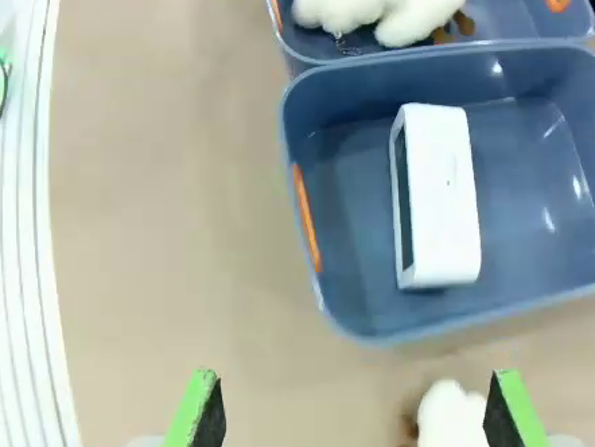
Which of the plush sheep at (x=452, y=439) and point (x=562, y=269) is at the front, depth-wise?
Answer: Of the plush sheep at (x=452, y=439) and point (x=562, y=269), the camera is closer to the plush sheep at (x=452, y=439).
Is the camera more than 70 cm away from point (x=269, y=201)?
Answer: Nope
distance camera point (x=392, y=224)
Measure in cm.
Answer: Along the camera's viewing axis, point (x=392, y=224) is 39.9 cm out.
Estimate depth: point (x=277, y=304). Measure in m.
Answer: Point (x=277, y=304) sits 0.396 m from the camera.
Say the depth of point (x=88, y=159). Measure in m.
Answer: Looking through the camera, point (x=88, y=159) is about 0.439 m away.
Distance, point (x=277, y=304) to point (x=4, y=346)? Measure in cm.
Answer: The segment joining point (x=277, y=304) and point (x=4, y=346) has a length of 41.1 cm.
